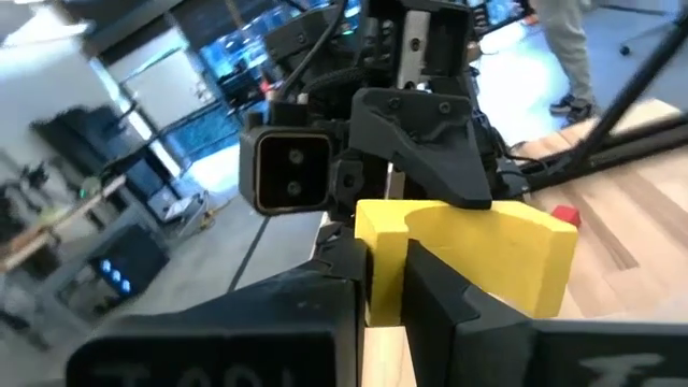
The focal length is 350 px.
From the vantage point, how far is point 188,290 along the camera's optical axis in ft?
9.037

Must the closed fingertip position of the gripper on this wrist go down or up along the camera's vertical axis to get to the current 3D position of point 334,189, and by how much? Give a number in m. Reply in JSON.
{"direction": "up", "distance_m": 0.023}

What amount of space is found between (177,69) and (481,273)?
514.9 cm

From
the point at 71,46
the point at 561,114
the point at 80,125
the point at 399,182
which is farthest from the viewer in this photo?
the point at 71,46

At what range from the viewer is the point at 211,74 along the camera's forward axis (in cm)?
447.3

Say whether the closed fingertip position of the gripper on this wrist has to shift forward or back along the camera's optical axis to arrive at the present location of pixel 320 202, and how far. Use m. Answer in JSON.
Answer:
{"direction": "forward", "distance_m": 0.090}

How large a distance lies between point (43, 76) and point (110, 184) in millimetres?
1878

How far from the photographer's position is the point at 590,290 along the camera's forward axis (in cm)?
43.4

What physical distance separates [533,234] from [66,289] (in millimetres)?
3848

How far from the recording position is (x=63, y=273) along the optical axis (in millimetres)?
2754

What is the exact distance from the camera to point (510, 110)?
9.331ft

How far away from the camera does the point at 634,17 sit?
3.302 meters

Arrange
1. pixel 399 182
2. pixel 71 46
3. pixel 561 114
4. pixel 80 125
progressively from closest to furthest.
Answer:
pixel 399 182
pixel 561 114
pixel 80 125
pixel 71 46

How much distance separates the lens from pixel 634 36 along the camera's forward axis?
298.3cm

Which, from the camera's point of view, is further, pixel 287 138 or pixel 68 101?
pixel 68 101

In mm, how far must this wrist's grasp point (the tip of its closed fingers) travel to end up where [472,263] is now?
39

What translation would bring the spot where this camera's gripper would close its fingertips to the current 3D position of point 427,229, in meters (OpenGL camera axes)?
(0.016, 0.008, -0.006)

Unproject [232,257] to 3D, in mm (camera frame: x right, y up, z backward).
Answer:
(-954, -502, -2891)

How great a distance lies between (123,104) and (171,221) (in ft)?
5.893

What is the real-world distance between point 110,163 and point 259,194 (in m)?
4.408

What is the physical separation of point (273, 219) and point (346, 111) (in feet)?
9.980

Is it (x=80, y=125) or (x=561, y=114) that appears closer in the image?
(x=561, y=114)

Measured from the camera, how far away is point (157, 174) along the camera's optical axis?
4.314 meters

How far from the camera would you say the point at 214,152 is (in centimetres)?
491.6

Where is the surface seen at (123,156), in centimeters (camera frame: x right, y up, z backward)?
(-258.1, 46.7, -397.5)

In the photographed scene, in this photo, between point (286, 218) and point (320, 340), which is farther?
point (286, 218)

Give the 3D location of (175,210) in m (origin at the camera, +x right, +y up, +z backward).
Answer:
(-2.041, -0.156, -4.124)
